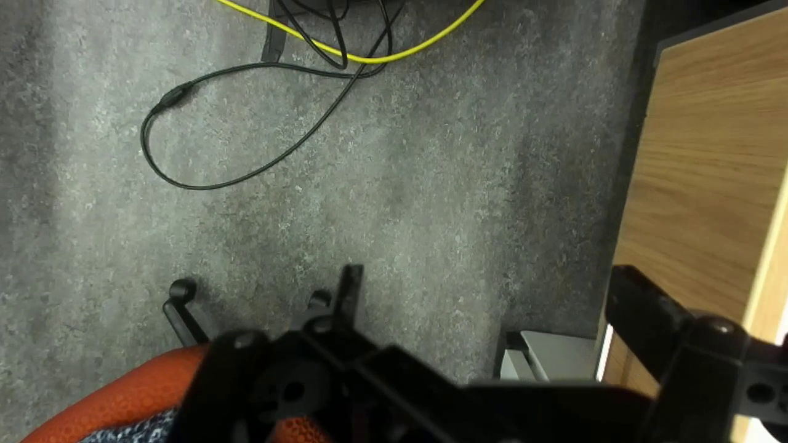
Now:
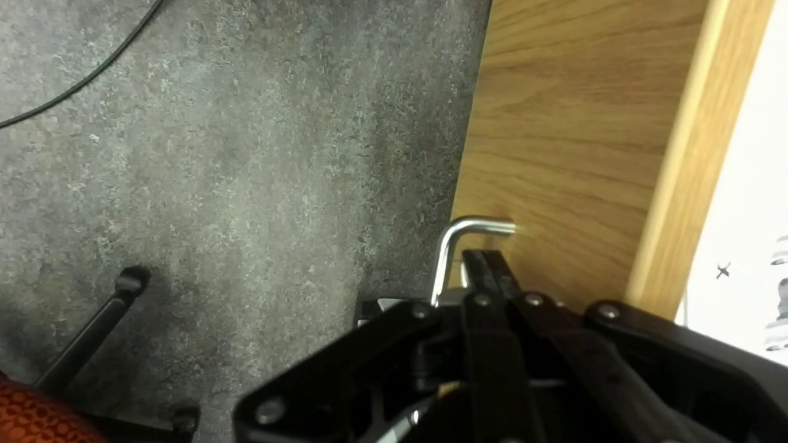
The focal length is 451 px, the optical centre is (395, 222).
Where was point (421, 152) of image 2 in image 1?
[564, 197]
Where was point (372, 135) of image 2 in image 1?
[518, 183]
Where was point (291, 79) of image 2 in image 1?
[449, 137]
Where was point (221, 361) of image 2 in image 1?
hidden
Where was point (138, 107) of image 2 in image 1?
[330, 165]
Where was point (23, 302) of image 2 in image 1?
[241, 313]
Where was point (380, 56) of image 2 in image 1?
[527, 114]
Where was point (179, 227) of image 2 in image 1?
[355, 259]
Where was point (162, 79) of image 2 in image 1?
[349, 142]
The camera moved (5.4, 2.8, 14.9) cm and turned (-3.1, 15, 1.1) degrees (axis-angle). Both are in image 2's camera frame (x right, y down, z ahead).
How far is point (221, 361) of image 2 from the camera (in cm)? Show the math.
Match in image 1: hidden, so can't triangulate
Depth ≈ 104.6 cm
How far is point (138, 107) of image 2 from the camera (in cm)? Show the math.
Match in image 1: (330, 165)
Lens distortion: small
With the camera's turn undone = (330, 165) rotated by (3.1, -15, -1.1) degrees = (199, 137)
Parallax in x = 199 - 138 = 61 px
Pixels from centre = 199 - 395 = -196 px
Depth = (focal length · move right - pixels from centre · move ahead) / parallax = (451 · 5.4 - (-196) · 14.9) / 61 = (2435.4 - (-2920.4)) / 61 = 5355.8 / 61 = 87.8 cm
